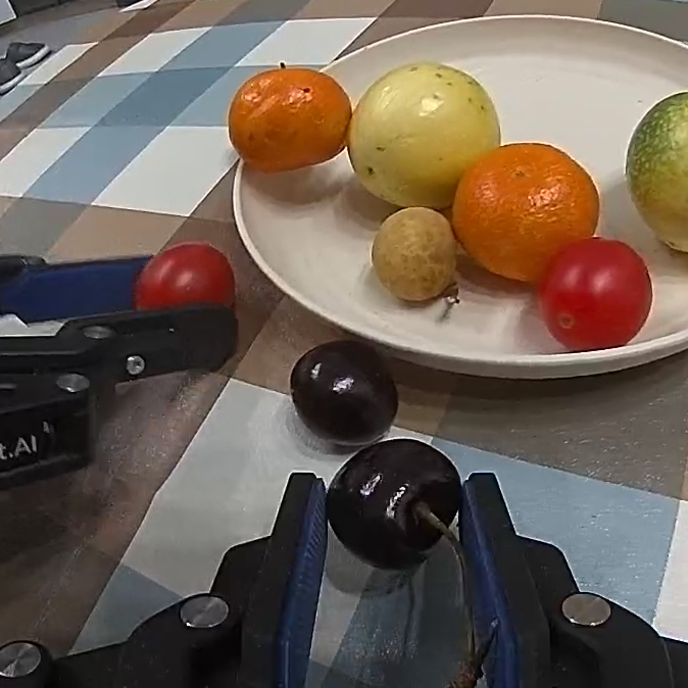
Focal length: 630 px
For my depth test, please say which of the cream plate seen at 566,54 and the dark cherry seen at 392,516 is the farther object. The cream plate
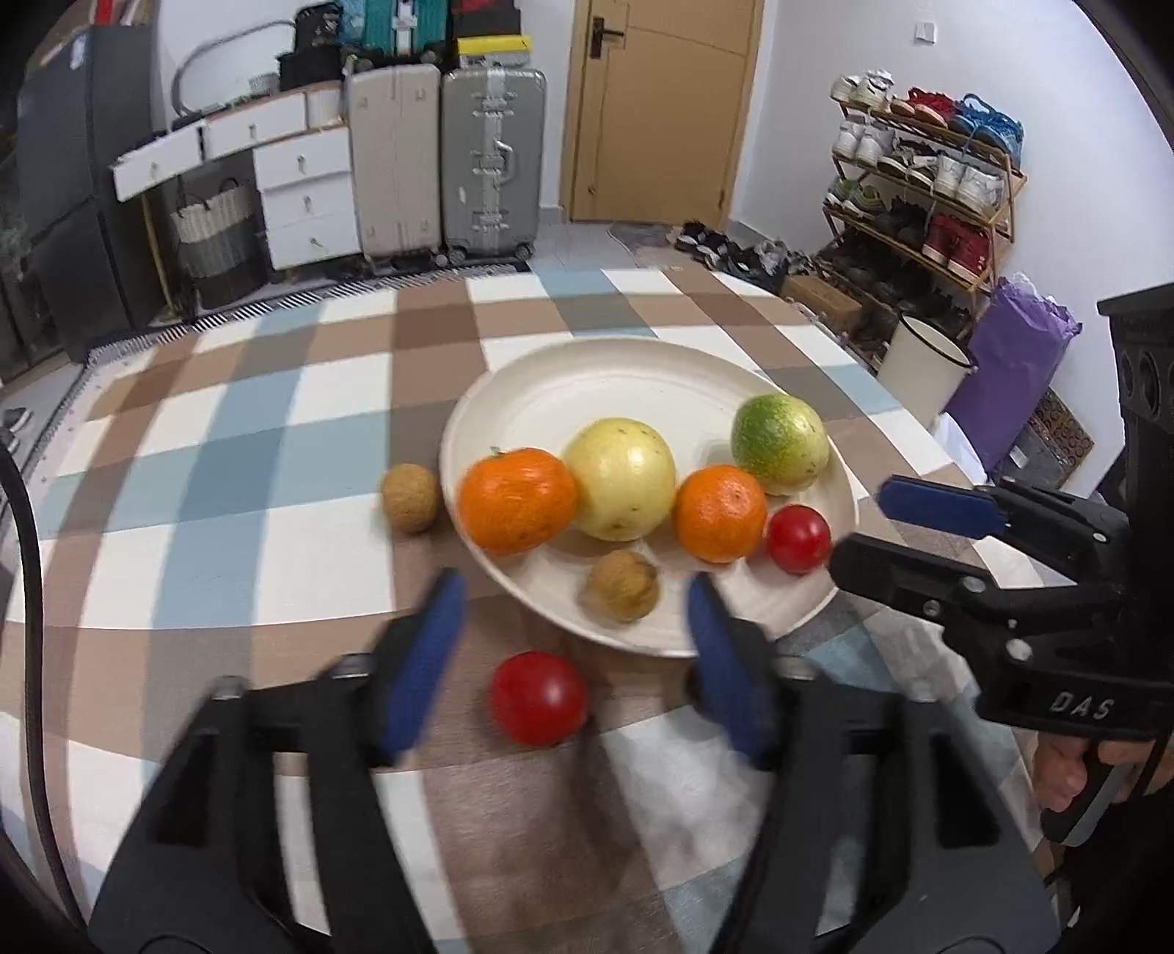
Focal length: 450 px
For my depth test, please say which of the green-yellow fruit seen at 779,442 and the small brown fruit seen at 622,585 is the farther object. The green-yellow fruit
